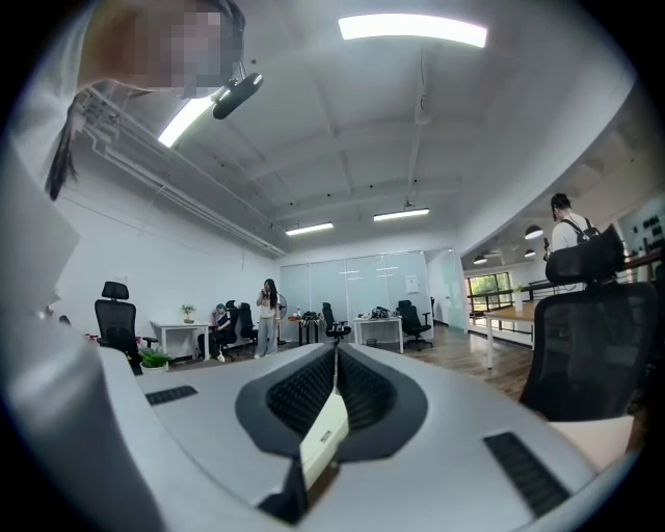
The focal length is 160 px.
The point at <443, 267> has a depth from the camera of 4.37 metres.
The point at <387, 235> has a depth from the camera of 4.30 metres.
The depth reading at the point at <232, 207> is 3.36 metres.
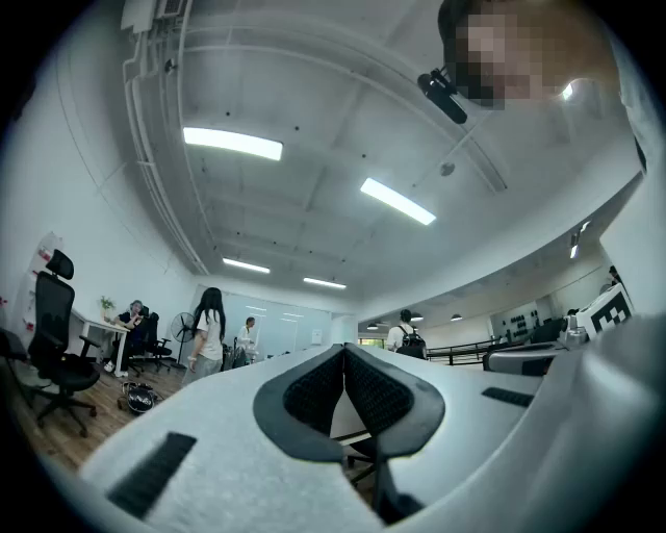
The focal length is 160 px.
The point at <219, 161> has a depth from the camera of 2.13 metres.
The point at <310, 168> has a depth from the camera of 2.42 metres.
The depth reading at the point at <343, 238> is 4.05 metres.
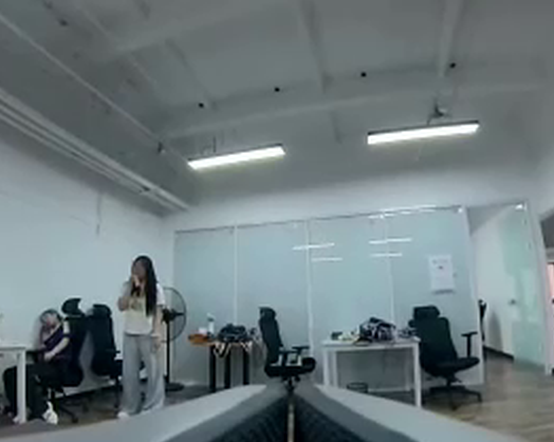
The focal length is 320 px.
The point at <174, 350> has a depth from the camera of 4.38 metres.
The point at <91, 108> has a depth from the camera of 3.66 metres.
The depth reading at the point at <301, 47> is 3.20 metres.
